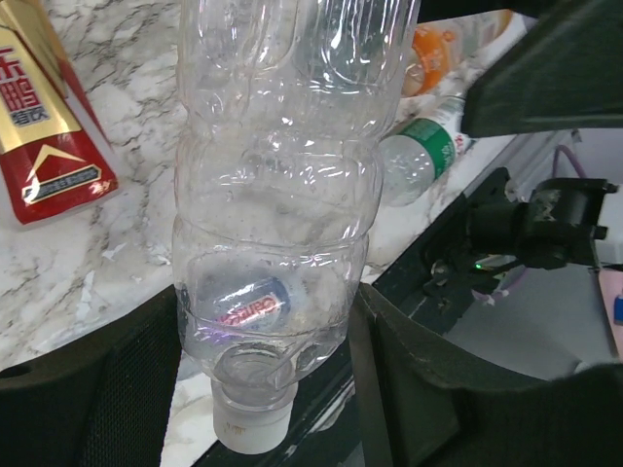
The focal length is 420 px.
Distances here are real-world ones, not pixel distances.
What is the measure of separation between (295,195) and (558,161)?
68.5cm

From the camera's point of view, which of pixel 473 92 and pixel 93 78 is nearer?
pixel 473 92

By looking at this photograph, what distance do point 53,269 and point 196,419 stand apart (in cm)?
16.0

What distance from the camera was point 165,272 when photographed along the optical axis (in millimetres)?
311

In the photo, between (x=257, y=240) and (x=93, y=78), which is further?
(x=93, y=78)

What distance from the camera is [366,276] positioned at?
436mm

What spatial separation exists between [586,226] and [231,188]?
40.8 centimetres

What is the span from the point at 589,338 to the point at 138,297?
0.783 meters

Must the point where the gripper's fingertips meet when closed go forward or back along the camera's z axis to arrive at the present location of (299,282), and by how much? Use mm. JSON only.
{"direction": "back", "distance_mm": 27}

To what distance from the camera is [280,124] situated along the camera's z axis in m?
0.115

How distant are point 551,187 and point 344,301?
405 millimetres

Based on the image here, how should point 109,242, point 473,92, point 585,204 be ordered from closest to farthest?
point 473,92 < point 109,242 < point 585,204

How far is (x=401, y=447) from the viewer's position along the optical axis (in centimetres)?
8.0

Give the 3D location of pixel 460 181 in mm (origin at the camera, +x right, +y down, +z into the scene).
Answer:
(182, -64, 529)

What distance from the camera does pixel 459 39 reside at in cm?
41.3

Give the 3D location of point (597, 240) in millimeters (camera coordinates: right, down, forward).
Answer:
(264, 7, 403)

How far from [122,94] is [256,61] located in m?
0.219

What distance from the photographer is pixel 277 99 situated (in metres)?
0.113

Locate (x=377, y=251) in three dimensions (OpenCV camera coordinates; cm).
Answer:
(6.8, 1.9, 44.4)

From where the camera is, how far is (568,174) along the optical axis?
2.282 feet

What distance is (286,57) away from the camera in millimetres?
109

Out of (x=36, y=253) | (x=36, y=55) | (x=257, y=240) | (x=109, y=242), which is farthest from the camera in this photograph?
(x=109, y=242)

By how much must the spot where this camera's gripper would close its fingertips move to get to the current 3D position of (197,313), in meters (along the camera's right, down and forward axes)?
(-0.018, 0.003, -0.025)

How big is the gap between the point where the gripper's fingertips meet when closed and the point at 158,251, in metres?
0.187

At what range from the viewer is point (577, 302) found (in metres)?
0.731

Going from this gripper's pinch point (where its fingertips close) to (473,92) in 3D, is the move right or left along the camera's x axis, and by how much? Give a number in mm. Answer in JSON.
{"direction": "right", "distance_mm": 53}

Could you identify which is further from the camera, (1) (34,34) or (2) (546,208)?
(2) (546,208)
